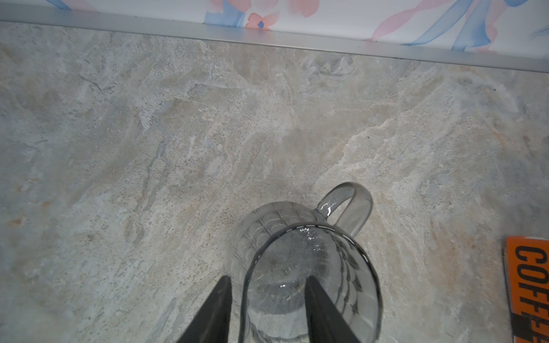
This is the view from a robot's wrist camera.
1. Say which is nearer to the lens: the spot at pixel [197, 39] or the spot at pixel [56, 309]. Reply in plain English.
Checking the spot at pixel [197, 39] against the spot at pixel [56, 309], the one with less depth is the spot at pixel [56, 309].
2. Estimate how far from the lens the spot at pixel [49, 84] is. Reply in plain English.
The spot at pixel [49, 84] is at a depth of 202 mm.
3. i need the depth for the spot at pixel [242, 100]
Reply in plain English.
The camera sees the spot at pixel [242, 100] at a depth of 224 mm.
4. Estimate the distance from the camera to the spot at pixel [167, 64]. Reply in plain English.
The depth of the spot at pixel [167, 64] is 222 mm.
